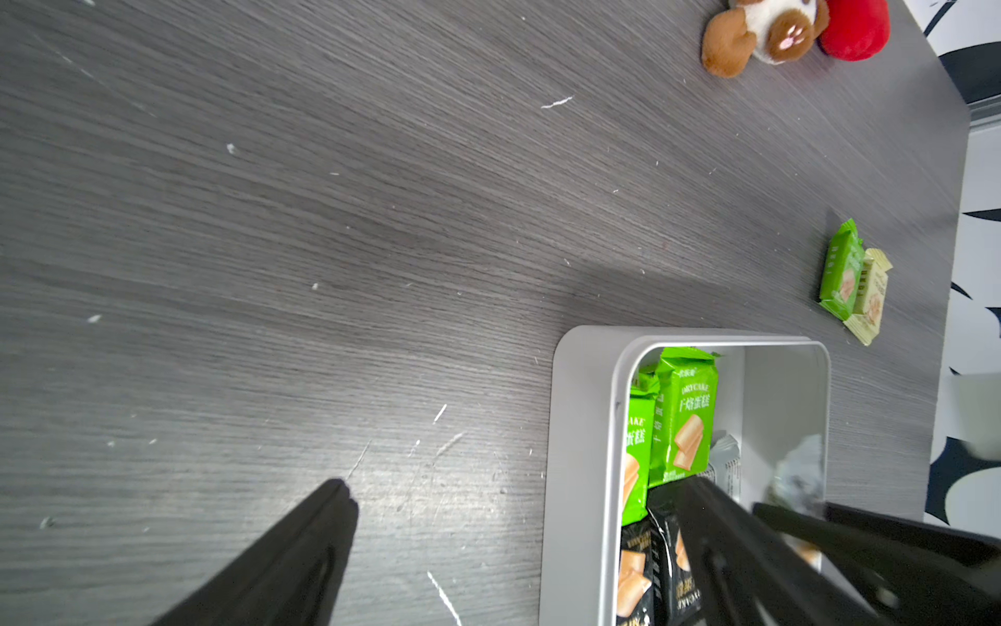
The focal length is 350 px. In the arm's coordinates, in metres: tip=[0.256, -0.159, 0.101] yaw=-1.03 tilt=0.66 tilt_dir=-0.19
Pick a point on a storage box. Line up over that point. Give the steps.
Storage box: pixel (585, 559)
Going straight down, the gripper lands at: (424, 414)
Gap right in the picture ≈ 0.069 m
Gap up in the picture ≈ -0.066 m
Picture right, in the arm's axes = (cos(yaw), sin(yaw)) = (cos(-1.03), sin(-1.03)) = (0.515, -0.857)
Picture up, in the arm's axes = (-sin(yaw), cos(yaw)) = (0.857, 0.515)
Move = gap right × picture right + gap up × picture up = 0.069 × (0.515, -0.857) + (-0.066) × (0.857, 0.515) = (-0.021, -0.093) m
Goal = tip + move = (0.256, -0.159) + (-0.021, -0.093) = (0.235, -0.252) m
Length of the move = √((-0.021)² + (-0.093)²) = 0.095 m
Already lined up (within 0.02 m)? 0.095 ≥ 0.02, so no
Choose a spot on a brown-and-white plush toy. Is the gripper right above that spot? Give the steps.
Brown-and-white plush toy: pixel (769, 29)
Going straight down, the gripper lands at: (424, 414)
Gap right in the picture ≈ 0.238 m
Gap up in the picture ≈ 0.234 m
Picture right, in the arm's axes = (cos(yaw), sin(yaw)) = (cos(-1.03), sin(-1.03)) = (0.515, -0.857)
Picture up, in the arm's axes = (-sin(yaw), cos(yaw)) = (0.857, 0.515)
Move = gap right × picture right + gap up × picture up = 0.238 × (0.515, -0.857) + 0.234 × (0.857, 0.515) = (0.323, -0.083) m
Goal = tip + move = (0.256, -0.159) + (0.323, -0.083) = (0.579, -0.242) m
Length of the move = √(0.323² + (-0.083)²) = 0.333 m
Lined up (within 0.02 m)? 0.333 ≥ 0.02, so no
